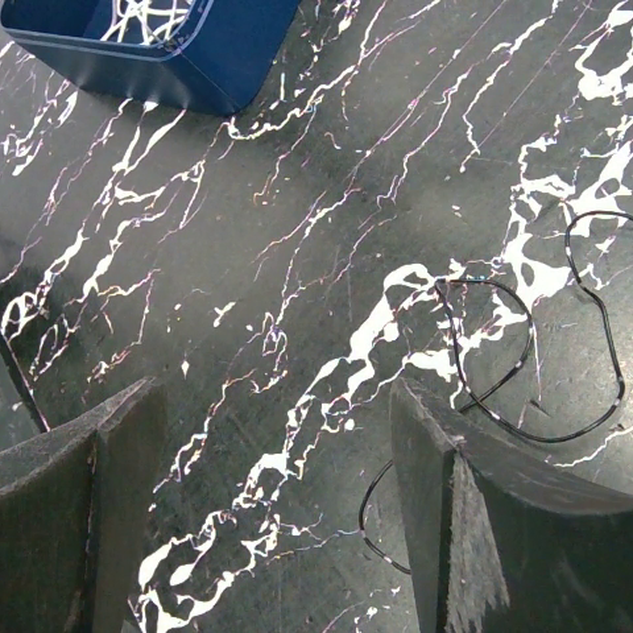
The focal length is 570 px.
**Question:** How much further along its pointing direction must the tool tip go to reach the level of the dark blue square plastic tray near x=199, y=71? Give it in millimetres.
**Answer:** Roughly 201 mm ahead of the tips.

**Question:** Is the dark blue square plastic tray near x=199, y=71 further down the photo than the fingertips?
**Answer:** No.

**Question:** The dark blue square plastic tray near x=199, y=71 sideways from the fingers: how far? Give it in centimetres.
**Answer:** I'd say 4.3 cm to the left.

